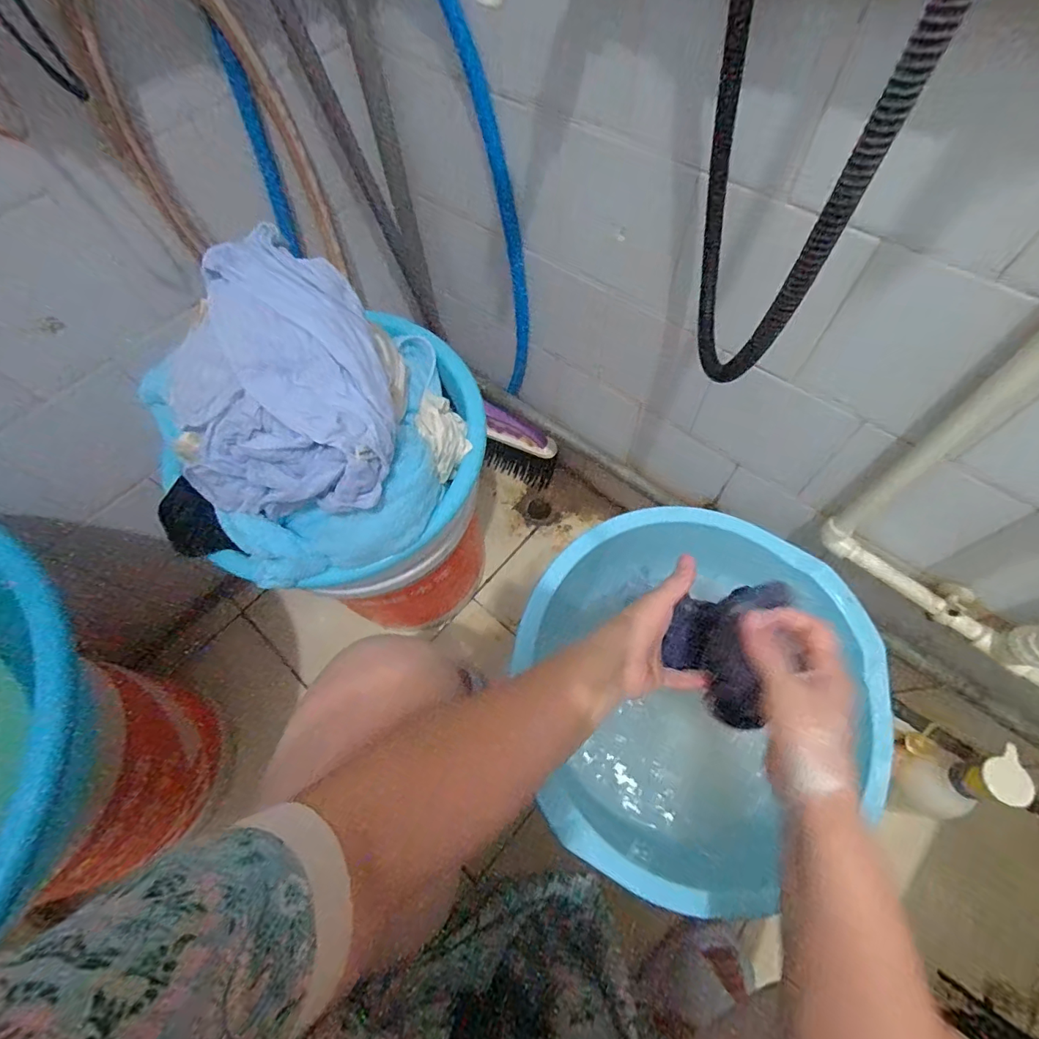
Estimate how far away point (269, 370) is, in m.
0.362
